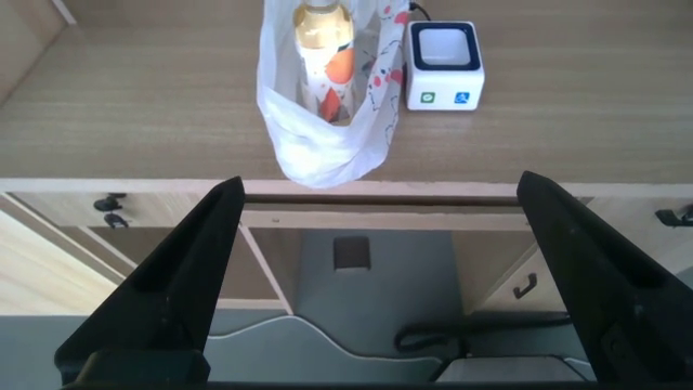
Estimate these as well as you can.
Would pixel (390,167) be farther from the viewpoint than the bag at (324,141)? Answer in JSON.
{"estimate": true}

How much distance separates the camera from pixel (469,56)? Use centimetres. Answer in JSON.
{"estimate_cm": 46}

Camera distance of pixel (329,130)? Use centimetres. Answer in JSON.
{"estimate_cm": 33}

Would you say pixel (430,271) or pixel (21,121) is farther from the camera? Answer in JSON.
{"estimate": "pixel (430,271)"}

So is pixel (126,147) further from the camera than 20 cm, would you say? Answer in JSON.
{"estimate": true}

How far does the camera sit from pixel (258,268)? Use centimetres. Answer in JSON.
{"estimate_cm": 98}

I want to know how far pixel (430,271) is from the bag at (324,141). Use centimetres. Answer in JSON.
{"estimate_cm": 87}

